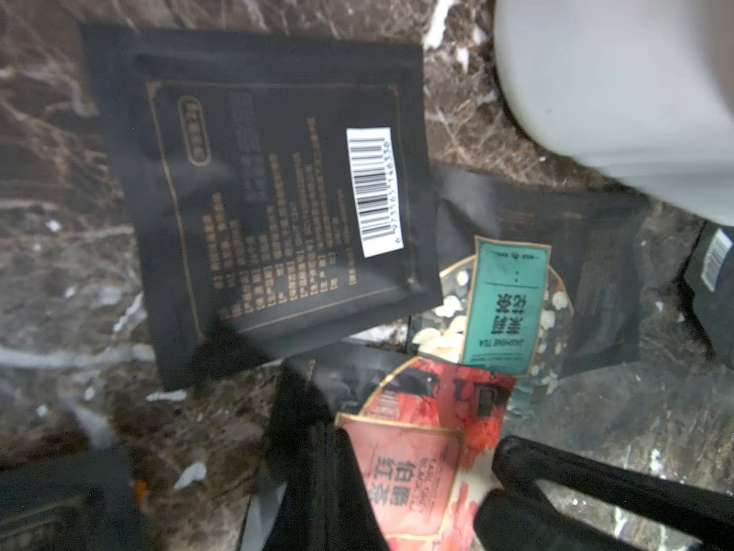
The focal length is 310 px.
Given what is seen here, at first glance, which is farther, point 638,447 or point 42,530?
point 638,447

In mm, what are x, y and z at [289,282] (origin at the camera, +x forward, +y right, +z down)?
(84, -22, 2)

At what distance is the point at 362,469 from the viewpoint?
9.8cm

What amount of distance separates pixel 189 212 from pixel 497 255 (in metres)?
0.103

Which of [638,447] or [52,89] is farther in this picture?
[638,447]

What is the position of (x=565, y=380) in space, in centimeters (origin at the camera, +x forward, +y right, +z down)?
(15.9, 9.2, 4.6)

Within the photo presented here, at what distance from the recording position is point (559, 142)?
116mm

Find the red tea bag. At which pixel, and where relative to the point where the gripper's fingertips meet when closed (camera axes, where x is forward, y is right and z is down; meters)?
(417,458), offset (0.009, 0.027, 0.007)

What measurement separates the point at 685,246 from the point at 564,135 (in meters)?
0.150

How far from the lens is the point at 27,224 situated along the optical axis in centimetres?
5.7

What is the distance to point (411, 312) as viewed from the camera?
0.352 ft

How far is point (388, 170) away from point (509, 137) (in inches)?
2.28

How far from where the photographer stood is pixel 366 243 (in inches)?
3.73

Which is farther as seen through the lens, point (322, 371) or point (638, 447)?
point (638, 447)

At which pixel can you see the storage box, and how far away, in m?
(637, 96), 0.087 m

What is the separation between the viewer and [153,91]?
0.210ft

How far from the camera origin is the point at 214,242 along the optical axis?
0.073 metres

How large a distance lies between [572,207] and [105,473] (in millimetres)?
175

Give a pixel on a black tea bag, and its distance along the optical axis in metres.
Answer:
(269, 191), 0.078 metres

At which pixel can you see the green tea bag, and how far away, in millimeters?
[503,304], 122 millimeters

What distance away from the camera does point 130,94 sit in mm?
62
